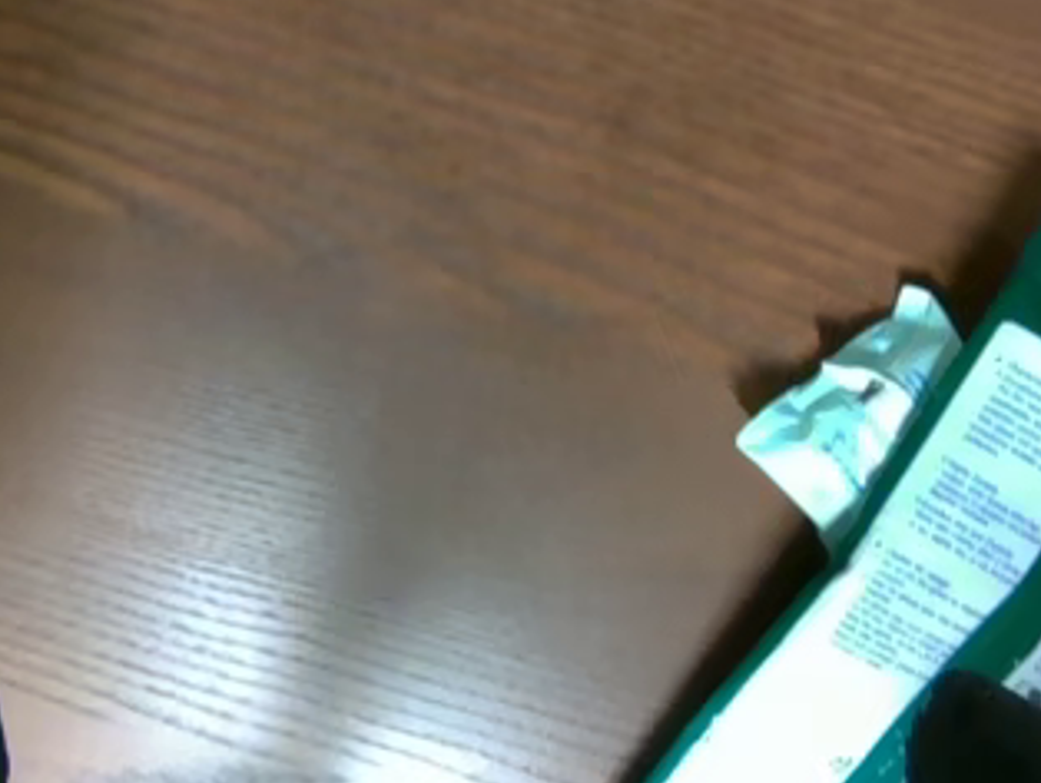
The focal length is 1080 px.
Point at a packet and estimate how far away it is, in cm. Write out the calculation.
Position in the image: (820, 439)
Edge pixels: (787, 491), (957, 338)
Apparent span = √((957 - 787)² + (491 - 338)²) = 229 px
Real span ≈ 7.6 cm
Distance = focal length × real span / apparent span = 1080 × 7.6 / 229 = 35.8 cm
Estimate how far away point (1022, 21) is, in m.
0.363
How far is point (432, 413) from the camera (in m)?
0.380
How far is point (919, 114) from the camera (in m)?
0.367
